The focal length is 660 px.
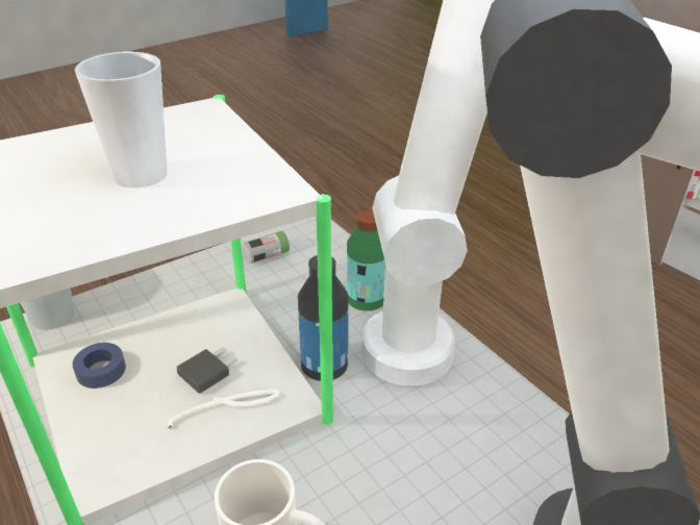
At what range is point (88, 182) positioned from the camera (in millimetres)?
581

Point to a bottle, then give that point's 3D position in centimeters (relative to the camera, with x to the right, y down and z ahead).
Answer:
[313,325], at (-4.1, 7.0, 73.0)

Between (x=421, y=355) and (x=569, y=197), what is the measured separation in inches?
17.25

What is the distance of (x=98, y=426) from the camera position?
2.312 ft

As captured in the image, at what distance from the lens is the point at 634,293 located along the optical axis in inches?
15.40

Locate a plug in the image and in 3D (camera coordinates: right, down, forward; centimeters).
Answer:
(204, 369), at (-16.7, 12.3, 75.3)

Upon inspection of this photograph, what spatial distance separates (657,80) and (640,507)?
0.33m

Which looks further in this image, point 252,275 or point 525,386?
point 252,275

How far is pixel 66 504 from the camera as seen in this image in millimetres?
591

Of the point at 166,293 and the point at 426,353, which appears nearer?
the point at 426,353

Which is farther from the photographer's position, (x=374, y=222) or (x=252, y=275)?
(x=252, y=275)

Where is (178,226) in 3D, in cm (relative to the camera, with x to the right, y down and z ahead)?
(-13.7, -2.9, 52.5)

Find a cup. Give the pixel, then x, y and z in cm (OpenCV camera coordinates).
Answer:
(127, 115), at (-17.9, -11.8, 52.7)

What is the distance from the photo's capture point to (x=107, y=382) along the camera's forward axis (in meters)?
0.75

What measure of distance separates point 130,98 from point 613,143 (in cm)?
36.9

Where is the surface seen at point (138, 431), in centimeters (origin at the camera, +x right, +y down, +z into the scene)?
(-22.6, 18.1, 69.9)

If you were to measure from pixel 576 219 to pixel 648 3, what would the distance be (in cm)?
163.5

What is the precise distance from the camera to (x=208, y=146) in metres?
0.64

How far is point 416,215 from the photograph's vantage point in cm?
65.0

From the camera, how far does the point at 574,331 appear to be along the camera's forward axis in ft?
1.37
